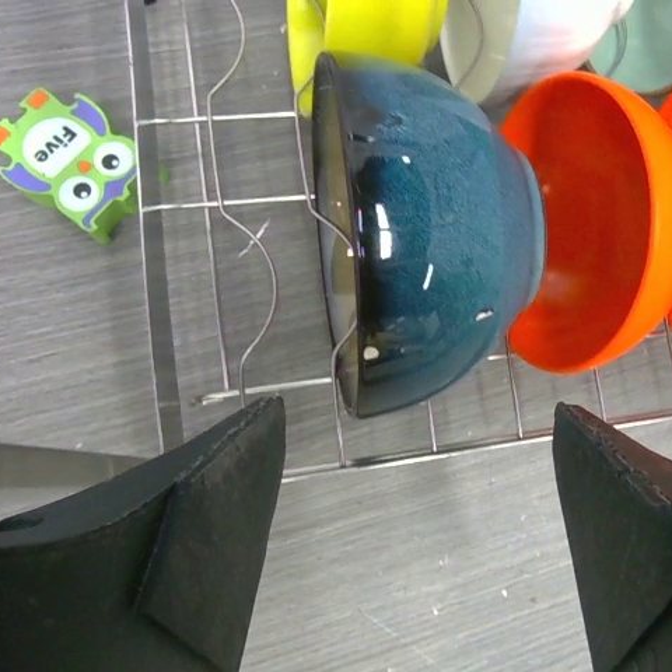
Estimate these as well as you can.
Q: Is the green owl block seen at (x=74, y=171)'s width under 6 inches? (Y/N)
A: Y
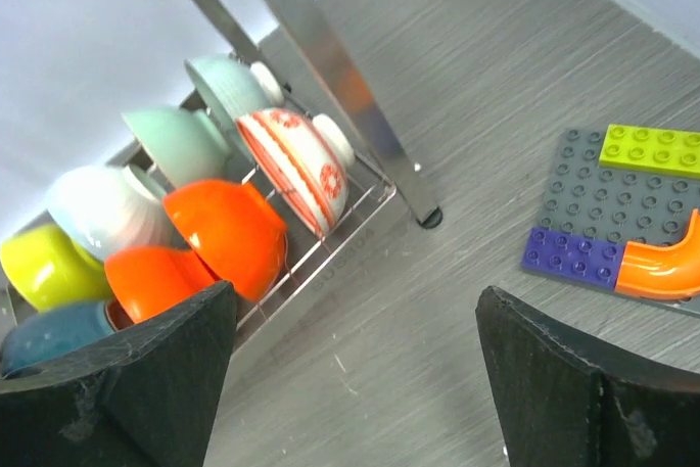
Q: Is the red-and-white patterned bowl seen at (x=301, y=150)'s width under 8 inches? (Y/N)
A: Y
